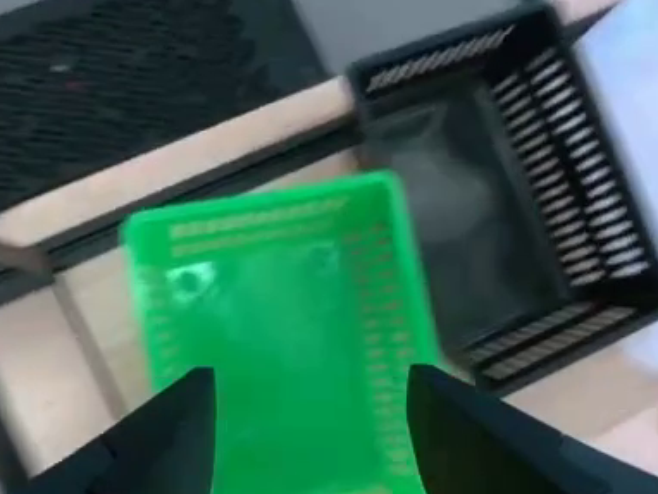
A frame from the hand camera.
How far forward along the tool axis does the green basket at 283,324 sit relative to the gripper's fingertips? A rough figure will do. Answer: 16 cm.
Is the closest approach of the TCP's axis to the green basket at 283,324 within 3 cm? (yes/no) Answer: No.
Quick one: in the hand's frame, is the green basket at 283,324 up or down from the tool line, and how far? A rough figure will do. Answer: Down by 5 cm.
